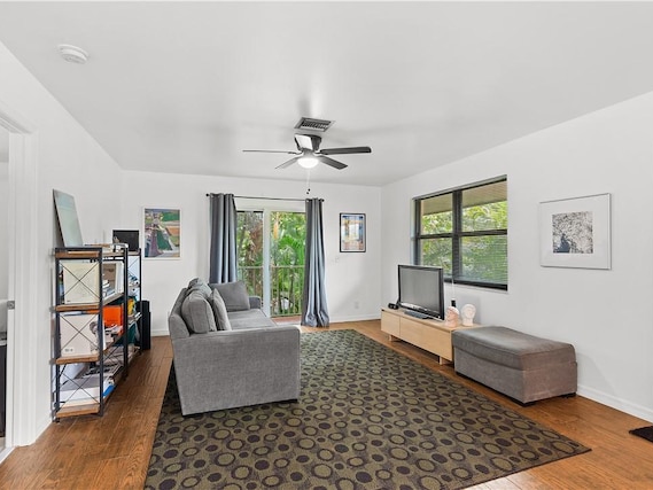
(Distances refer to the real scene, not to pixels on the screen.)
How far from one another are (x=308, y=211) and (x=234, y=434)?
4.03 m

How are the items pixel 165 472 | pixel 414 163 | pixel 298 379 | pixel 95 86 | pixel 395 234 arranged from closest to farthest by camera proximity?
1. pixel 165 472
2. pixel 95 86
3. pixel 298 379
4. pixel 414 163
5. pixel 395 234

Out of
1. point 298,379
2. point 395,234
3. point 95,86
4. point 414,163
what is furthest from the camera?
point 395,234

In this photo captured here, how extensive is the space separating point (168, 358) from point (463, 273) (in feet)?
12.3

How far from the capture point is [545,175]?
3.52 m

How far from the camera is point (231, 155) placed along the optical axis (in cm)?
448

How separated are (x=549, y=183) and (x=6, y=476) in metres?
4.56

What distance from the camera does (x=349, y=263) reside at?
6505mm

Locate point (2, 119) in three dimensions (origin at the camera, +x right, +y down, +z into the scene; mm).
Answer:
(-1894, -733, 2172)

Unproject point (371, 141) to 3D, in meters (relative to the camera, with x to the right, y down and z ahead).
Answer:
(0.48, -1.11, 3.95)

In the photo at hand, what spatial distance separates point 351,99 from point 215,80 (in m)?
1.00

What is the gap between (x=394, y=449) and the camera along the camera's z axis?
232cm

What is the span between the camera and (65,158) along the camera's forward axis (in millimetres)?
3021

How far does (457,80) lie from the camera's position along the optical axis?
99.4 inches

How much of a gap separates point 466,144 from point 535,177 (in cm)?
79

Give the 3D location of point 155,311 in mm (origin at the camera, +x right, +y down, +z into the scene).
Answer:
(-2492, 970, 5392)

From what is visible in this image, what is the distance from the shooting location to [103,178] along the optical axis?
4.22 metres

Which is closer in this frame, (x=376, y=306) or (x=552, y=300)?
(x=552, y=300)

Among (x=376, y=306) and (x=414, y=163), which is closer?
(x=414, y=163)

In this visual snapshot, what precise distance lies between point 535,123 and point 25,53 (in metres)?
3.85

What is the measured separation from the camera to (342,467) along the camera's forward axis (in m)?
2.13

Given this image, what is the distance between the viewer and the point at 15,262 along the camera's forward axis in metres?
2.40

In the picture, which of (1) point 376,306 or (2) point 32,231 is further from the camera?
(1) point 376,306
